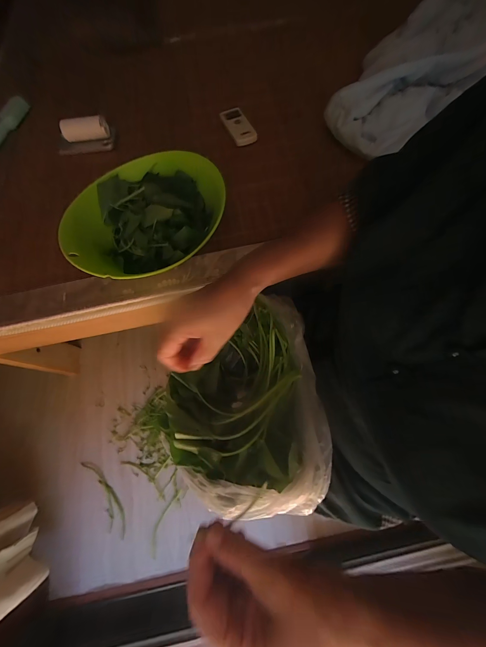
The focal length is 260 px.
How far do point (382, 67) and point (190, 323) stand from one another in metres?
0.810

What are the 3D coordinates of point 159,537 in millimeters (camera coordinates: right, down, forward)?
(-235, 592, 791)

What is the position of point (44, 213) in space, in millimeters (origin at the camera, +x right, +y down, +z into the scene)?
(-475, -272, 588)

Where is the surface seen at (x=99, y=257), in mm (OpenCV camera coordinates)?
(-248, -121, 433)

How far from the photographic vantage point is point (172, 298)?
0.499m

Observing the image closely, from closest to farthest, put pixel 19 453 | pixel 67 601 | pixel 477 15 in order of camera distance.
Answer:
pixel 477 15, pixel 67 601, pixel 19 453

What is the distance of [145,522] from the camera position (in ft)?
2.636

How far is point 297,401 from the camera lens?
383 millimetres

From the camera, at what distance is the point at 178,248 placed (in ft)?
1.385

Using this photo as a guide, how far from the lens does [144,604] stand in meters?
0.817

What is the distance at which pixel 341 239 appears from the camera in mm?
306

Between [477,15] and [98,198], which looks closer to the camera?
[98,198]

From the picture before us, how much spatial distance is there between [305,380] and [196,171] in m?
0.427

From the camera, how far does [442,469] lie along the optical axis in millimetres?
218

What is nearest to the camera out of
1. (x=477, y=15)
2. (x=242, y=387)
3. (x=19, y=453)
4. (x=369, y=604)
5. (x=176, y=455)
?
(x=369, y=604)

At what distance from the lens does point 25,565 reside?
0.685 metres

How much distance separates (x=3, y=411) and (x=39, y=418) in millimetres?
116

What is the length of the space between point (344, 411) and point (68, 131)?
87.3cm

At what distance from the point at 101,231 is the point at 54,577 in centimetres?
91.8

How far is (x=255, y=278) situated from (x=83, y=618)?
105.7 cm

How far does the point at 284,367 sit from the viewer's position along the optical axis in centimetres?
40.8

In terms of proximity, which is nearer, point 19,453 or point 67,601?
point 67,601

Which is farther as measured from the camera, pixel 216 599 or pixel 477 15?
pixel 477 15
